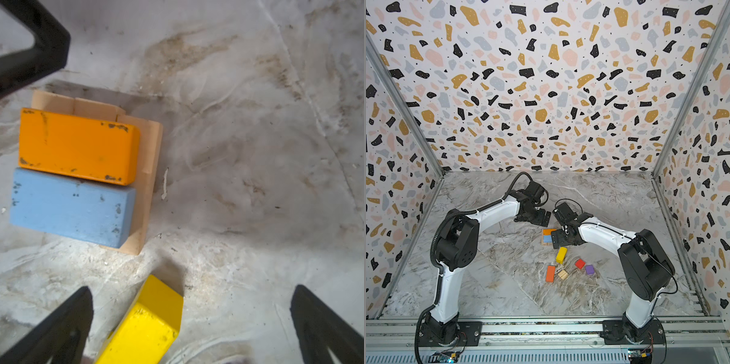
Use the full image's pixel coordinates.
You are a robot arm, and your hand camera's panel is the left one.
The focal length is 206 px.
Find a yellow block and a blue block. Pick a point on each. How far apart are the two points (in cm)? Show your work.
Yellow block: pixel (149, 317), depth ≈ 11.1 cm
Blue block: pixel (72, 208), depth ≈ 10.6 cm
Offset across the image ≈ 6.8 cm
Depth offset = 11.1 − 10.6 = 0.5 cm
Total distance = √(offset across the image² + depth offset²) = √(6.8² + 0.5²) = 6.8 cm
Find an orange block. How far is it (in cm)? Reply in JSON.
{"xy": [78, 146], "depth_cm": 10.4}
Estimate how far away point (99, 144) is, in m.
0.104
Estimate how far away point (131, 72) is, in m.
0.127
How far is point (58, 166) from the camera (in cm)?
10.5
